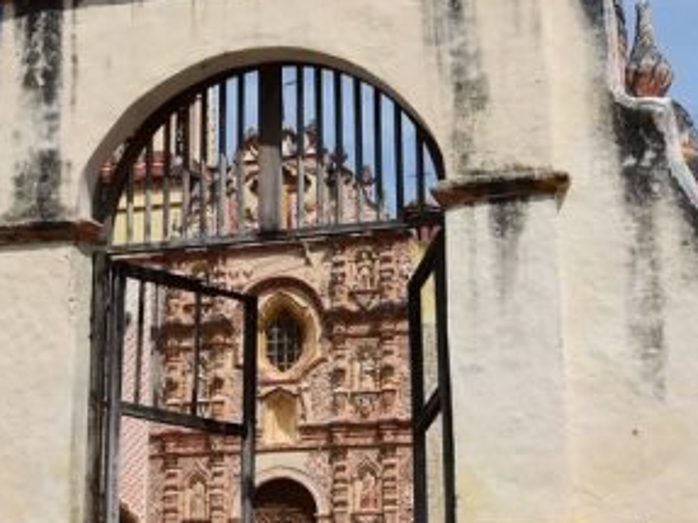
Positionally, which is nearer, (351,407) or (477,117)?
(477,117)

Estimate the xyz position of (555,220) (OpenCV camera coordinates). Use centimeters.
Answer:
(120, -24, 935)

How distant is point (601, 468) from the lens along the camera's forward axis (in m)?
9.07

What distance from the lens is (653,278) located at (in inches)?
362

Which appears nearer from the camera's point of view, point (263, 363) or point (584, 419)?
point (584, 419)

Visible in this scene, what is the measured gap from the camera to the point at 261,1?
1022cm

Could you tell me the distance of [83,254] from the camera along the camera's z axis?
10281 mm

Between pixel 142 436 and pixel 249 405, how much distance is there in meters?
16.9

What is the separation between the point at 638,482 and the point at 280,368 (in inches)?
817

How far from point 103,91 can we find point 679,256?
3.85 m

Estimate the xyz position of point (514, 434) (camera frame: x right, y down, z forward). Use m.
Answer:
(0.94, 0.98, 9.11)

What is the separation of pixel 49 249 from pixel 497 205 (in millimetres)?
2912

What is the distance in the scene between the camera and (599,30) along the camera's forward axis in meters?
9.63

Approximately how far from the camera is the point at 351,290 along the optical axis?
2910cm

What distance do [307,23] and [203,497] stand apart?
19406 millimetres

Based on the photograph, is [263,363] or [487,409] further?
[263,363]

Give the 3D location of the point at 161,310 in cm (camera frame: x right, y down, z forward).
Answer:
(-331, 86, 2806)

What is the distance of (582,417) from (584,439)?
13cm

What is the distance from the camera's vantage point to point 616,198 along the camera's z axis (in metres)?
9.36

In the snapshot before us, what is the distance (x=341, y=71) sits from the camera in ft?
33.4

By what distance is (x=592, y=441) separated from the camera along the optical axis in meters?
9.11
